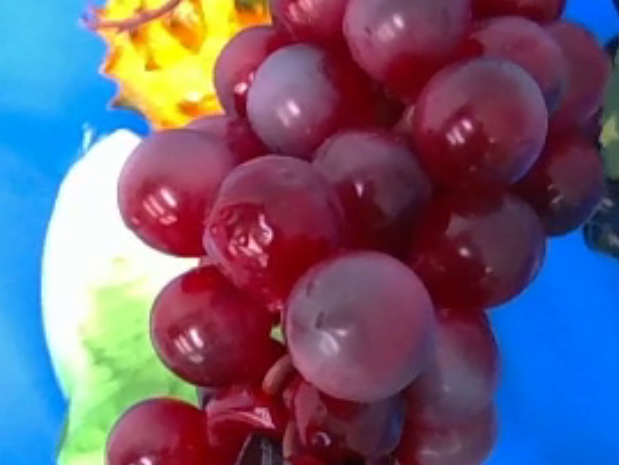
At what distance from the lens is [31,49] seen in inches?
14.49

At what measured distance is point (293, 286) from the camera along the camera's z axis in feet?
0.417

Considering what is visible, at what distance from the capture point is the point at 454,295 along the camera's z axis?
137 millimetres

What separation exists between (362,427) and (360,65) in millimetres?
60

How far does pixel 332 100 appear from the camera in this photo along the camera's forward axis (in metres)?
0.145

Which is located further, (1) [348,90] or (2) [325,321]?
(1) [348,90]

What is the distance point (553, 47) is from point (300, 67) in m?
0.040

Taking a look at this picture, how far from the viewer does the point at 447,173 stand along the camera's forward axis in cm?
13.6

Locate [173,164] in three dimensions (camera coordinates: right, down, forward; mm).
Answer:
(-21, -10, 144)

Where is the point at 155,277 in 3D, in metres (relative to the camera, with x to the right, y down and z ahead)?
(-0.049, 0.015, 0.288)

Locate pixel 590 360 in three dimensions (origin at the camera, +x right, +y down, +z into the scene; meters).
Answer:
(0.096, 0.044, 0.304)

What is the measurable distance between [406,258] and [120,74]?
0.194m

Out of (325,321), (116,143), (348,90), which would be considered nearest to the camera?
(325,321)

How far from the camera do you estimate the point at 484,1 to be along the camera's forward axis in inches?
6.19

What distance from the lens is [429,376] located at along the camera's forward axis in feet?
0.429

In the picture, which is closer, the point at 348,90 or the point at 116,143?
the point at 348,90

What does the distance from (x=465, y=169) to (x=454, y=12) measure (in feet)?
0.084

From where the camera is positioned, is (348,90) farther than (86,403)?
No

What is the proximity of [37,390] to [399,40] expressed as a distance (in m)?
0.234

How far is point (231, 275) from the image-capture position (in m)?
0.133

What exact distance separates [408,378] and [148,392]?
162 mm

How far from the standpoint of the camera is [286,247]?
127 millimetres

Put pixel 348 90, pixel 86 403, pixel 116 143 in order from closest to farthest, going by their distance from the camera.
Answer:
pixel 348 90 → pixel 86 403 → pixel 116 143
